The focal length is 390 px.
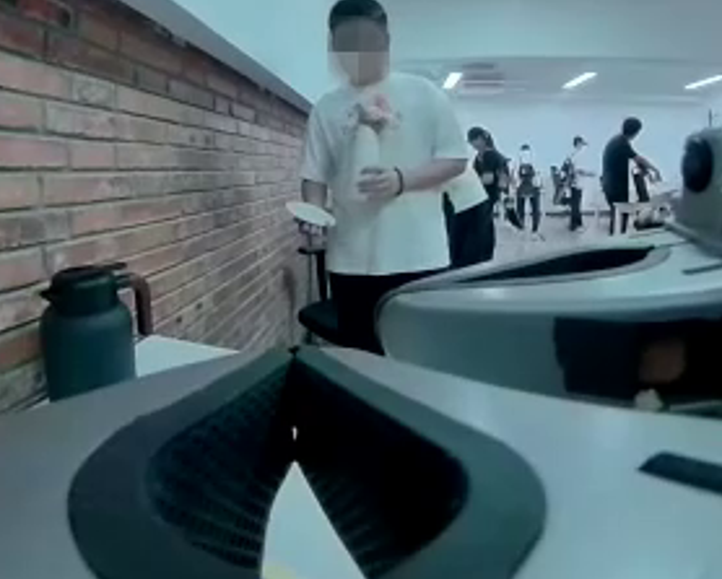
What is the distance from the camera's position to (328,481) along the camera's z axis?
0.107 metres

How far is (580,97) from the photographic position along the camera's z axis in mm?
4273

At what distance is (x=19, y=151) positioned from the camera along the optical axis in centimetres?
39.2

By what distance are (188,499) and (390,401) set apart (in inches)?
1.83

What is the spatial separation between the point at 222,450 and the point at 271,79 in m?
1.260

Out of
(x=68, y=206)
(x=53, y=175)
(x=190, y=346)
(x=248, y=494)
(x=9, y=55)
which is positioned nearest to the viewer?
(x=248, y=494)

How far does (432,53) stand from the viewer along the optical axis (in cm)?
296.7

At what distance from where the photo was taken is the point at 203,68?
0.849m

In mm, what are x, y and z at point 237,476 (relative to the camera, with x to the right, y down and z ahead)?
(-28, 46, 92)

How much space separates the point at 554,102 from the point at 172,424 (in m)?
5.417

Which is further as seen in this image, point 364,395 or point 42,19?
point 42,19

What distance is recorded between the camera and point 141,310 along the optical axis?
22.73 inches

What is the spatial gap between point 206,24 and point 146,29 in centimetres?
13.5

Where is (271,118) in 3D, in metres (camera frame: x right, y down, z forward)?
(-0.352, -0.678, 1.427)

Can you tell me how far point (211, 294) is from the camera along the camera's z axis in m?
1.091

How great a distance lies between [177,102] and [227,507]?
914 mm

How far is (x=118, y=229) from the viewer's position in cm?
64.7

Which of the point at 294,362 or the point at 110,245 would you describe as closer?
the point at 294,362

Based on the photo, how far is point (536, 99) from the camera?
14.264 feet

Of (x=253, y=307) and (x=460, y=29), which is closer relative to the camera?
(x=253, y=307)

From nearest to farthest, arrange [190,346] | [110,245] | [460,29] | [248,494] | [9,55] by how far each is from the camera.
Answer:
[248,494] < [9,55] < [110,245] < [190,346] < [460,29]

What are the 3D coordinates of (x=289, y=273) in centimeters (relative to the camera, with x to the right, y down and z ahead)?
(-34.7, -6.9, 192.3)
